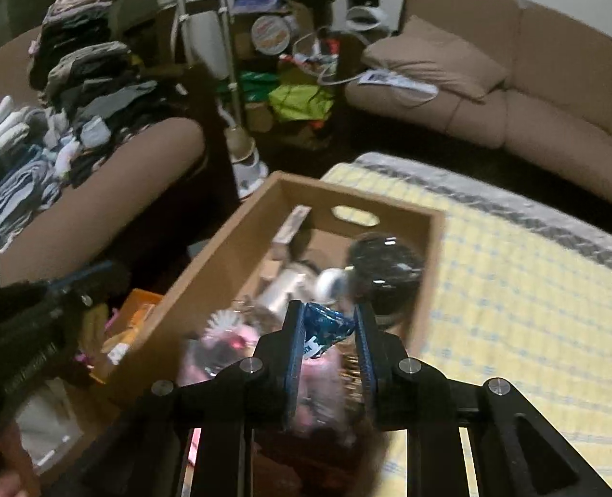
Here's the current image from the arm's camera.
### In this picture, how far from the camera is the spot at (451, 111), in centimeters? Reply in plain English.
The spot at (451, 111) has a depth from the camera of 82.7 centimeters.

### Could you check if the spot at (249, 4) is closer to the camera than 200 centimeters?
yes

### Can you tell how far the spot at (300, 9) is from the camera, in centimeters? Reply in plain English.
The camera sees the spot at (300, 9) at a depth of 120.2 centimeters.

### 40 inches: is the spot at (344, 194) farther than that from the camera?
no

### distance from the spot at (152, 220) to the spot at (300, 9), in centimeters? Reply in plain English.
Taking depth into account, the spot at (152, 220) and the spot at (300, 9) are 133.2 centimeters apart.

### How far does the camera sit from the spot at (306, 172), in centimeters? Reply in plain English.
The camera is separated from the spot at (306, 172) by 126.2 centimeters.

